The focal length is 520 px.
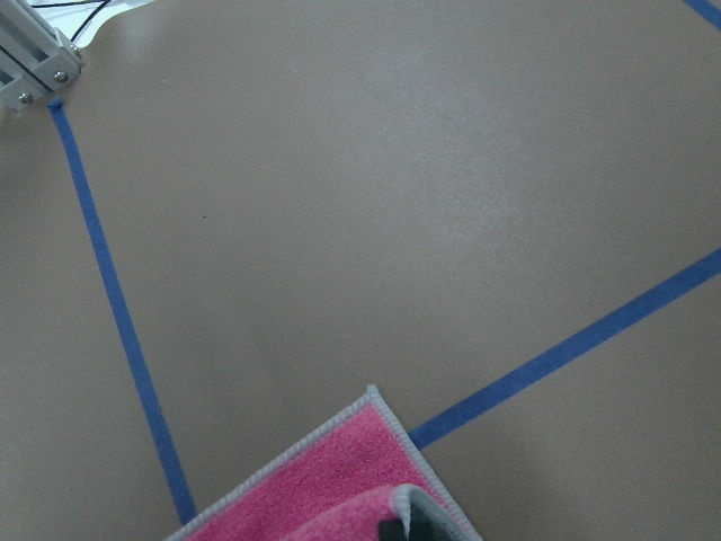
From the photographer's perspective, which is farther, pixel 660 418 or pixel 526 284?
pixel 526 284

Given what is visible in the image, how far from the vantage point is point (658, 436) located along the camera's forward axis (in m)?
0.23

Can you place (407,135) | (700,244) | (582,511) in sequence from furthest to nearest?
(407,135) > (700,244) > (582,511)

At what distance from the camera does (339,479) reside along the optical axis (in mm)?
258

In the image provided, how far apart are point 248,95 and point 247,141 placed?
4.0cm

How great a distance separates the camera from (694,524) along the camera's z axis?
220mm

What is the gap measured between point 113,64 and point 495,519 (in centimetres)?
42.1

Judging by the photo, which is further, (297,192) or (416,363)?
(297,192)

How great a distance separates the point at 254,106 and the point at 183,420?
0.21 m

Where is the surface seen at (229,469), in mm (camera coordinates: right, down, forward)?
(-69, 106, 275)

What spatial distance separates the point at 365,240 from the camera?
0.31 m

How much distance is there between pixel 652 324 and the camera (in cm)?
25.2

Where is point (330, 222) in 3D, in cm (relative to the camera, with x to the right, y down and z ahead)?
(-1.8, -2.8, 31.6)

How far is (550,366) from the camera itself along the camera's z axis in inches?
10.09

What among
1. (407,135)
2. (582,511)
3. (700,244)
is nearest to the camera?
(582,511)

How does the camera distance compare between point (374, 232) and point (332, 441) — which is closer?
point (332, 441)

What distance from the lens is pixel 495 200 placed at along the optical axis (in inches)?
11.64

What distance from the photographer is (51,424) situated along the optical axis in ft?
1.02

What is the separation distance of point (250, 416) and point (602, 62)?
291 mm

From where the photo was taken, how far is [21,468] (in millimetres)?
305

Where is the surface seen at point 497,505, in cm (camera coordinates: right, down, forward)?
(6.3, 11.0, 24.0)

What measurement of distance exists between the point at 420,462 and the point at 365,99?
0.744 ft

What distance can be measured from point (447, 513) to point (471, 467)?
0.078 ft
